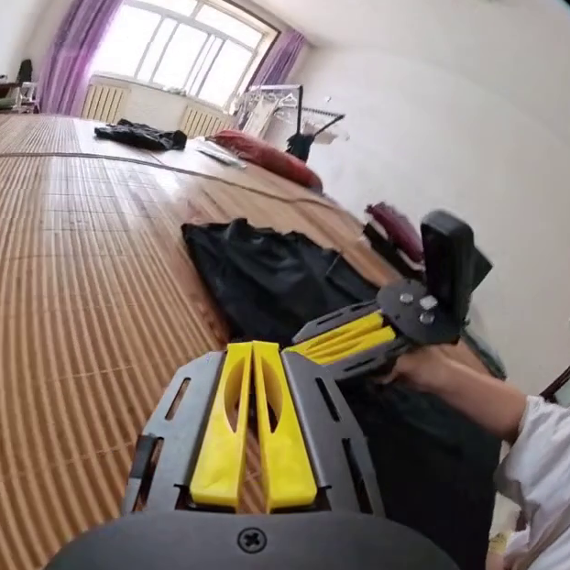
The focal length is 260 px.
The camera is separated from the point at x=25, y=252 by 0.258 metres.
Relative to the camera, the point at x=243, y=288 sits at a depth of 0.440 metres.
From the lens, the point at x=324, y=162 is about 4.569 metres away.
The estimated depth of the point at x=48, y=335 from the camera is 0.199 metres.
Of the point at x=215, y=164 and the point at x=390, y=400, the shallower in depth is the point at x=390, y=400.
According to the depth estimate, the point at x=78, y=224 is 0.368 metres from the camera.
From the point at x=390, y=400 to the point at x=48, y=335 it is 0.525 metres.
